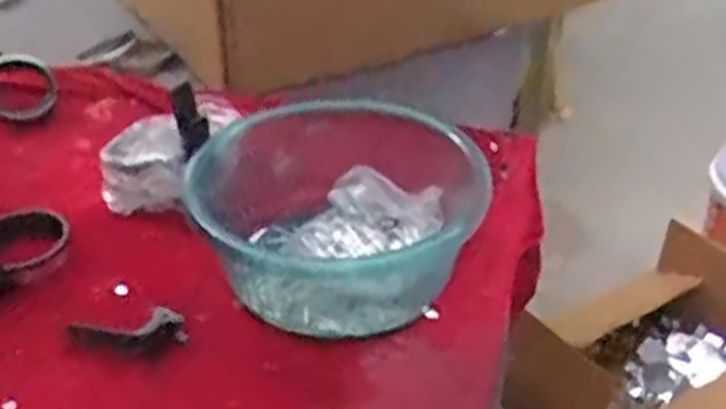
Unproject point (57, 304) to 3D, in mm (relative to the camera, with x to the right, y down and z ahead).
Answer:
(-220, 72, 641)

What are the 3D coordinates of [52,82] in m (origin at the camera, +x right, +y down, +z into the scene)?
(-0.286, -0.112, 0.819)

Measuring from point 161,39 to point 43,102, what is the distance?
151mm

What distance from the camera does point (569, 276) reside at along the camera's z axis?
1.53 m

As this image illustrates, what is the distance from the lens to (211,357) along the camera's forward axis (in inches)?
23.33

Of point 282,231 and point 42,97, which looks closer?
point 282,231

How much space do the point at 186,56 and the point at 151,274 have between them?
301mm

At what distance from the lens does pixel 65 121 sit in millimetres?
817

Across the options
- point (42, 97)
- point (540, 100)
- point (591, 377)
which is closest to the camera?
point (42, 97)

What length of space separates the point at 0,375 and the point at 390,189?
0.979 feet

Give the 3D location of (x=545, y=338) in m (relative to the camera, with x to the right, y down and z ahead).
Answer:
(0.230, 0.168, 1.136)

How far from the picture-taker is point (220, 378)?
579mm

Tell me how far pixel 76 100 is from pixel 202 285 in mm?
292

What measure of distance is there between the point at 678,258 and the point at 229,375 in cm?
80.5

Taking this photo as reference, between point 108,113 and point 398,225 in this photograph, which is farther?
point 108,113

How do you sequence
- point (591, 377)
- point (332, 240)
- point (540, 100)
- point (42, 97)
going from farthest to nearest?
point (540, 100) > point (591, 377) > point (42, 97) > point (332, 240)

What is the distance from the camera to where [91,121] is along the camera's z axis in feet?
2.68

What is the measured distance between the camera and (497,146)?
0.74m

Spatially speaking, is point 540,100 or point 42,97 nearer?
point 42,97

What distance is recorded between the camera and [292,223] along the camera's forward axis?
70.3 cm

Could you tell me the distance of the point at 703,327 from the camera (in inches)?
47.62

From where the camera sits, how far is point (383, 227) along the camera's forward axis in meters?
0.65

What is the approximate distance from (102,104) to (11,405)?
34.4 cm
